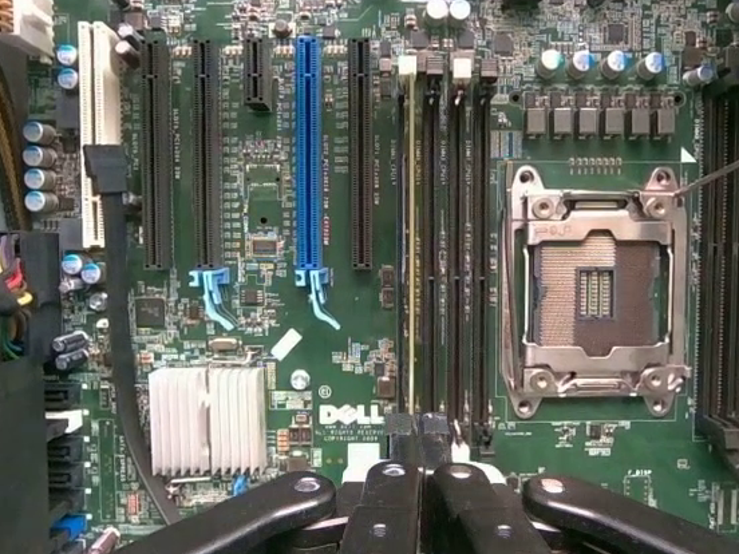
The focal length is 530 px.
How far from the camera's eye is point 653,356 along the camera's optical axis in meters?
0.21

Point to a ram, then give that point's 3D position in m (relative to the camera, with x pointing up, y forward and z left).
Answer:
(411, 248), at (0.012, 0.215, -0.017)

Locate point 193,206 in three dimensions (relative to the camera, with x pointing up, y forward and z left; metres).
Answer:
(0.029, 0.218, 0.072)

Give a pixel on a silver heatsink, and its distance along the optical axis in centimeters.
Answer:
[208,419], 21.7 centimeters

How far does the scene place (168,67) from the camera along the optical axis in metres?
0.21

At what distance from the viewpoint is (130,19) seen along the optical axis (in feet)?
0.70

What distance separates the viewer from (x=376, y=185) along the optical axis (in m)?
0.22

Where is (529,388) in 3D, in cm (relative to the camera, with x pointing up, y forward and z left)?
(-4.6, 21.5, -6.6)

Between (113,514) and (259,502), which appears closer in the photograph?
(259,502)

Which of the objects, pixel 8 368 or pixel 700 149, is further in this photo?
pixel 700 149

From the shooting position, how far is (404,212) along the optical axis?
21.5 cm

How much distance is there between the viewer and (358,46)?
20.7 centimetres

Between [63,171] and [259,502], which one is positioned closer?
[259,502]

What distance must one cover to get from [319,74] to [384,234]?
0.230 feet

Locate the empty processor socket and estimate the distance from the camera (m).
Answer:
(599, 291), 0.216 m

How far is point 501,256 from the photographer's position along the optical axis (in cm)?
21.6

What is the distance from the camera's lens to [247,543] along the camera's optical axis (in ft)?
0.28

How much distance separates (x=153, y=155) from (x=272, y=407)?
0.376ft

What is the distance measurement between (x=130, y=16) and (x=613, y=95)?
20.1 centimetres

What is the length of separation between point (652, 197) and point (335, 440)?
16.6 centimetres
